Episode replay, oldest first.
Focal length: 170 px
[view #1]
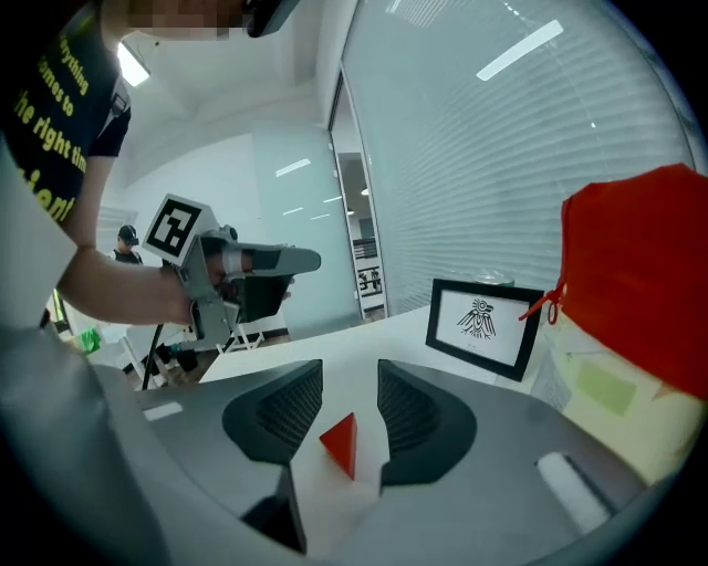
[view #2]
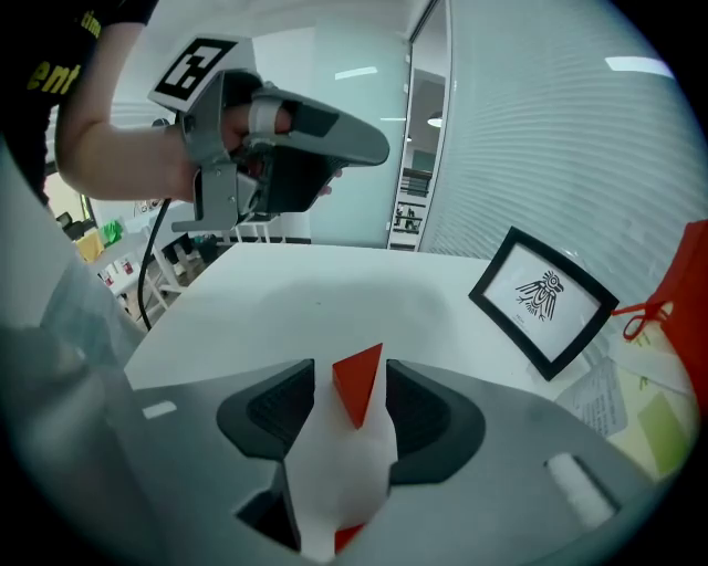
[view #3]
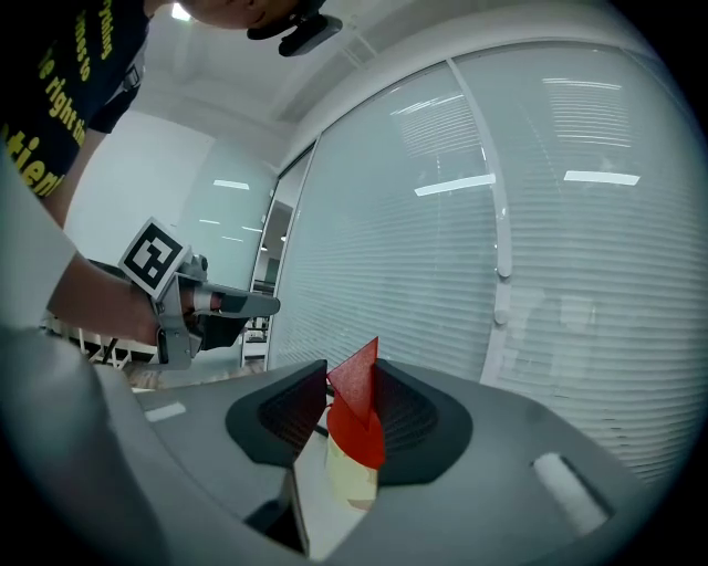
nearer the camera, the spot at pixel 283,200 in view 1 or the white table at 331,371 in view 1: The white table at 331,371 in view 1.
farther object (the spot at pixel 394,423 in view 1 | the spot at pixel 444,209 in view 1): The spot at pixel 444,209 in view 1.
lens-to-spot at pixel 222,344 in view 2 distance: 0.127 meters.
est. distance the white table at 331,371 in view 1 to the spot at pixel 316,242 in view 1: 1.647 meters.
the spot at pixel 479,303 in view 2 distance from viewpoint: 0.185 meters.
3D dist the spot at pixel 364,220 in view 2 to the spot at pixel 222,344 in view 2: 1.770 meters.
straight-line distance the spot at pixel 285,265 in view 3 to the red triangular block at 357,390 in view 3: 0.999 meters.
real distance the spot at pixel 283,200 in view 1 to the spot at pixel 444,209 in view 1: 1.640 meters.
